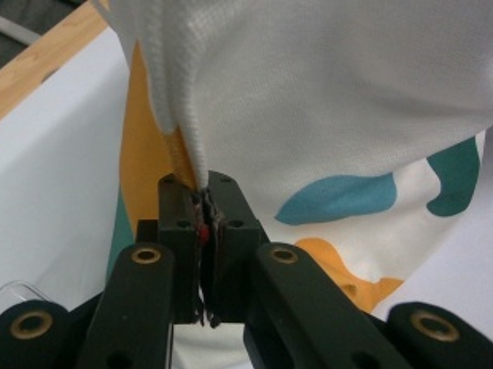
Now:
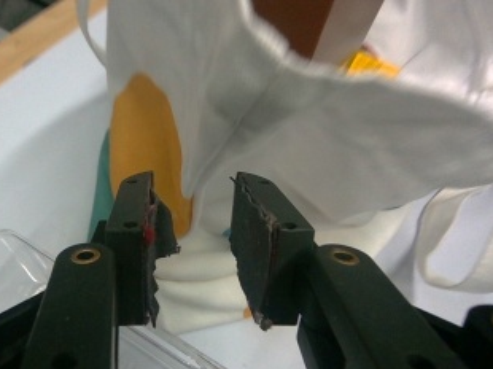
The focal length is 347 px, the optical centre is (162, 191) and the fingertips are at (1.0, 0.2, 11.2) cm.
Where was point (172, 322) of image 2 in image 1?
[193, 364]
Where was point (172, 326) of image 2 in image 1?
out of view
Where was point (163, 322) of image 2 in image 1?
[184, 364]
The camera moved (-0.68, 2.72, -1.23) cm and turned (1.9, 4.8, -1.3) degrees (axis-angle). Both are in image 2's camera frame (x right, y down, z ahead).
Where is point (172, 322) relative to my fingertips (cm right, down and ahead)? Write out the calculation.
Same point in image 1: (193, 364)
Lens distortion: small
Corrected for the turn = (193, 364) rotated by (-1.9, -4.8, 1.3) degrees = (160, 378)
Disparity in y = 378 - 322 = 56 px
Pixels from centre = 378 - 191 = 187 px
Depth = (focal length · move down - pixels from centre · move ahead) / disparity = (347 · 2.72 - 187 · (-1.23)) / 56 = (943.84 - (-230.01)) / 56 = 1173.85 / 56 = 21.0 cm
Right of the camera = (x - centre x) · depth / focal length = (172 - 162) · 21.0 / 347 = 0.6 cm
Down from the camera = (y - centre y) · depth / focal length = (322 - 191) · 21.0 / 347 = 7.9 cm
Offset = (right, down, depth) - fingertips = (0.6, 7.9, 21.0) - (1.0, 0.2, 11.2) = (-0.4, 7.7, 9.8) cm
Between the fingers? no
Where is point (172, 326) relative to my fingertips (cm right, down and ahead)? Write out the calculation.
Same point in image 1: out of view, so can't triangulate
Depth by eye ≈ 21.6 cm
Right of the camera = (x - centre x) · depth / focal length = (172 - 162) · 21.6 / 347 = 0.6 cm
Down from the camera = (y - centre y) · depth / focal length = (326 - 191) · 21.6 / 347 = 8.4 cm
Offset = (right, down, depth) - fingertips = (0.6, 8.4, 21.6) - (1.0, 0.2, 11.2) = (-0.4, 8.2, 10.4) cm
Between the fingers? no
